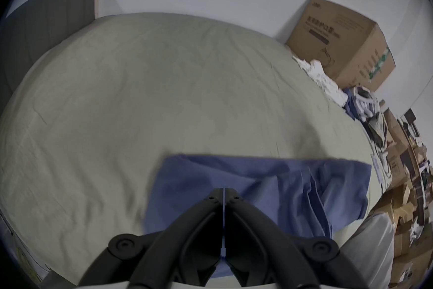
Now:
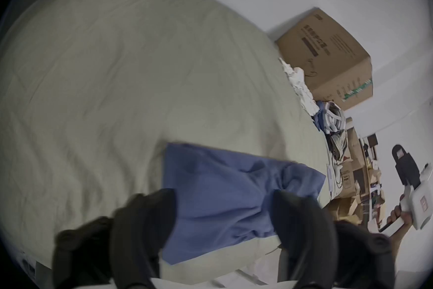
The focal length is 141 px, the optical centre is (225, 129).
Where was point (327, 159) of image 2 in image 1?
[370, 149]
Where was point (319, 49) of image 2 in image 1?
[328, 36]
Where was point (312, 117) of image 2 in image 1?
[343, 107]
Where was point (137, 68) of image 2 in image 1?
[140, 91]
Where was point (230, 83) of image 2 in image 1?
[240, 88]
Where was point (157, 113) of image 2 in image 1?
[160, 128]
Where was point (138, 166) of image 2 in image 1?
[140, 180]
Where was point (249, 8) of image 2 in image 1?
[249, 18]
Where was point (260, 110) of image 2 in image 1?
[280, 109]
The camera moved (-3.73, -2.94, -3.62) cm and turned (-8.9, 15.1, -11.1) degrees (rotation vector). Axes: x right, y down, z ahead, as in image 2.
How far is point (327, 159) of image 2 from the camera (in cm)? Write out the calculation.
Same point in image 1: (370, 149)
Lens distortion: too large to triangulate
Estimated depth: about 65.3 cm
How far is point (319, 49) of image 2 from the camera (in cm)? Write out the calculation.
Same point in image 1: (328, 36)
Lens distortion: too large to triangulate
Estimated depth: about 66.7 cm
